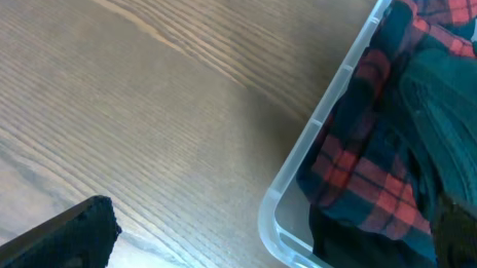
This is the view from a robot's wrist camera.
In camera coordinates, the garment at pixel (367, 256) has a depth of 24.8 cm.
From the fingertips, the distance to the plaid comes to 16.0 cm.
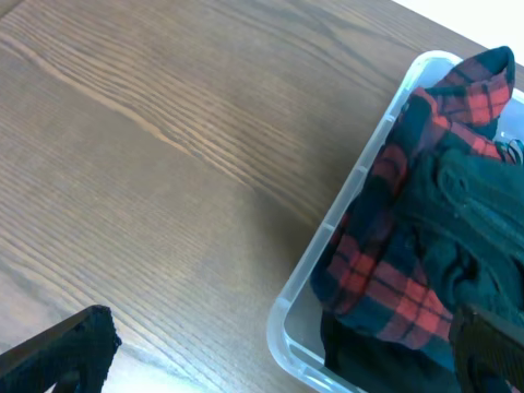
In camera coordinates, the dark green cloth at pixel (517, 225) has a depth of 21.2 cm.
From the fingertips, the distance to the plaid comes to 16.0 cm.
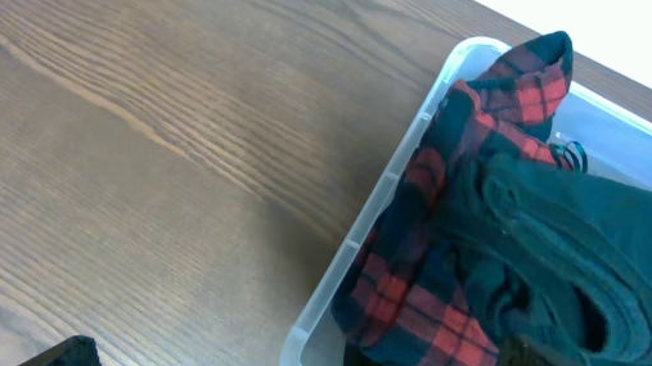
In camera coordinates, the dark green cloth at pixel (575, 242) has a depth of 21.2 cm.
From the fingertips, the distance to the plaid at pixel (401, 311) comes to 16.0 cm.
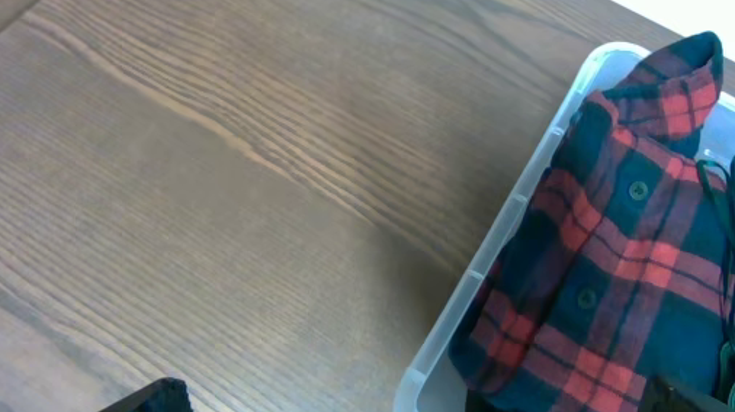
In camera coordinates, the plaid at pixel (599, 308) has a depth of 24.8 cm.
